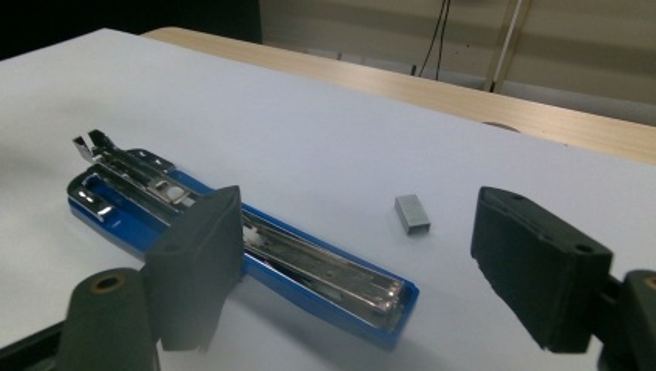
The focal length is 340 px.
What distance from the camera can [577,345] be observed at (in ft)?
0.23

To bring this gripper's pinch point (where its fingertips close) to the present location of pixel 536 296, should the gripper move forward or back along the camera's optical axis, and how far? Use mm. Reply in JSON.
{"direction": "back", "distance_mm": 38}

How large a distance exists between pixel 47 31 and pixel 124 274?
887 millimetres

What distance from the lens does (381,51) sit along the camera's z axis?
1.38 meters

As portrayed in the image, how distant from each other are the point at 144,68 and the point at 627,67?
4.526ft

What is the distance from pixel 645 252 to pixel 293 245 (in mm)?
181

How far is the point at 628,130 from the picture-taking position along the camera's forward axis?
11.56 inches

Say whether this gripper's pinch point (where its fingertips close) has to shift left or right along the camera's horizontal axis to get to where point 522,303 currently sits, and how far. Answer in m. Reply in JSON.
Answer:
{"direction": "right", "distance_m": 0.037}

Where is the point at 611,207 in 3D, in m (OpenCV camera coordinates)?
(0.167, 0.014, 0.196)

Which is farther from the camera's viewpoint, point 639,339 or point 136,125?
point 136,125

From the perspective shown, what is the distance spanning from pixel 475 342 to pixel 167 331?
0.419 ft

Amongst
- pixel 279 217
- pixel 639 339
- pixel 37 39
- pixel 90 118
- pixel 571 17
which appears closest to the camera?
pixel 639 339

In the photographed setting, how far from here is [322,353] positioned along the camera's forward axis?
0.14 meters

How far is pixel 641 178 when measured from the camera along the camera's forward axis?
0.21m

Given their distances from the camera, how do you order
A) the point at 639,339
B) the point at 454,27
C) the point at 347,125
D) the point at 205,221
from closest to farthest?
the point at 639,339 → the point at 205,221 → the point at 347,125 → the point at 454,27

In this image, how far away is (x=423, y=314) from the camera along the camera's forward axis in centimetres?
15.3

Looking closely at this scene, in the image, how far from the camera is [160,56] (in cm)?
39.9

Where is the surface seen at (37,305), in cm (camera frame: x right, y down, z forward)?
(-14.0, 5.9, 16.2)

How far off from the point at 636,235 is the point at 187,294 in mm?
226

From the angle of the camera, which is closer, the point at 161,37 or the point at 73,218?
the point at 73,218

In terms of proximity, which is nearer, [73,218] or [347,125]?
[73,218]

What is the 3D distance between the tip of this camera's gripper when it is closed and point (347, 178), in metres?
0.11

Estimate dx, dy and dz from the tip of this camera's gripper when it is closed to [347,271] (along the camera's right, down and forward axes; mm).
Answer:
(-1, 26, 15)

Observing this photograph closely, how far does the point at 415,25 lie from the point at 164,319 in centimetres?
140.1

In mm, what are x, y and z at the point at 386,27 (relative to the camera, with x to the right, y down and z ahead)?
(230, -620, 1315)

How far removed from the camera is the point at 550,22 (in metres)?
1.09

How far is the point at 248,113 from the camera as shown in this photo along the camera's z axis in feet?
0.96
